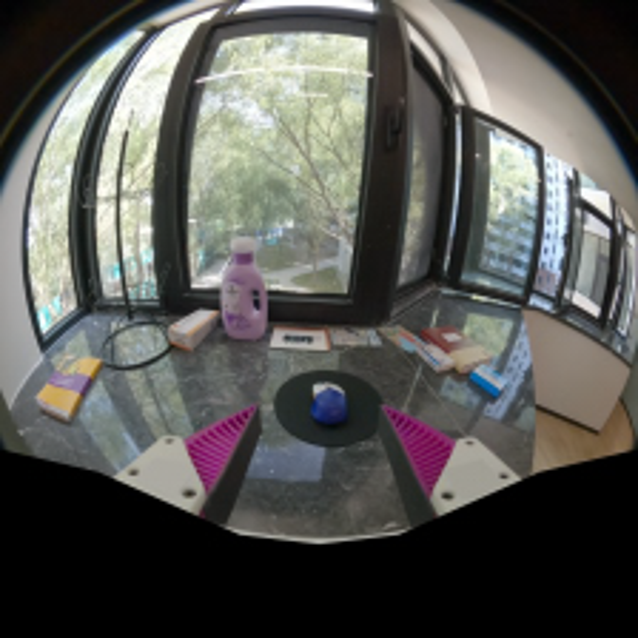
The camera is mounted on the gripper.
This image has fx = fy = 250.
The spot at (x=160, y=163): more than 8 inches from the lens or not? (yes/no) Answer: yes
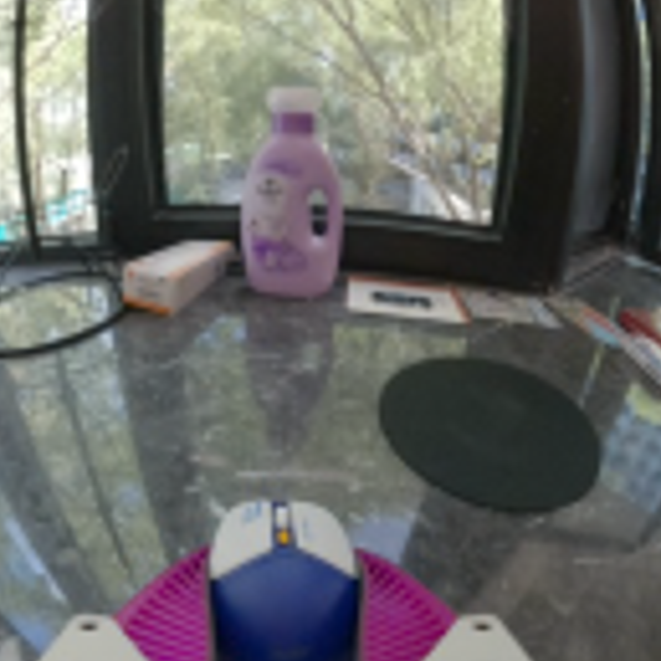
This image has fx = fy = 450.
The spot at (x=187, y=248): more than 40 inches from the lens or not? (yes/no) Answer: no
